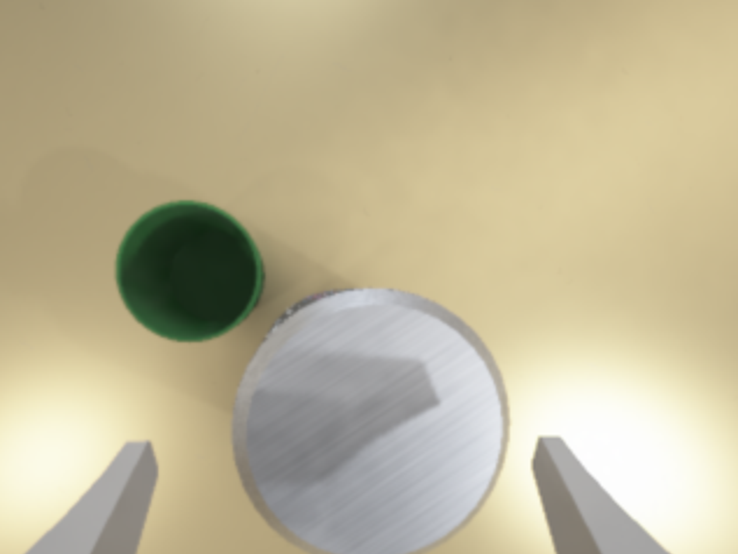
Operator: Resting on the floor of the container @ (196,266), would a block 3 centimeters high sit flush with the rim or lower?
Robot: Yes
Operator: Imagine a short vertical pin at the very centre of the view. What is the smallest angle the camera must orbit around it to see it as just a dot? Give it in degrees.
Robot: 8°
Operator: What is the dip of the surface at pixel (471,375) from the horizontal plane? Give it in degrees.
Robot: 0°
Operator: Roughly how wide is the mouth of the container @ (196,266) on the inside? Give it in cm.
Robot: 4 centimeters
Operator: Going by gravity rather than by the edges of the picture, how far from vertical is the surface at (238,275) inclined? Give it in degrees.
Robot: 90°
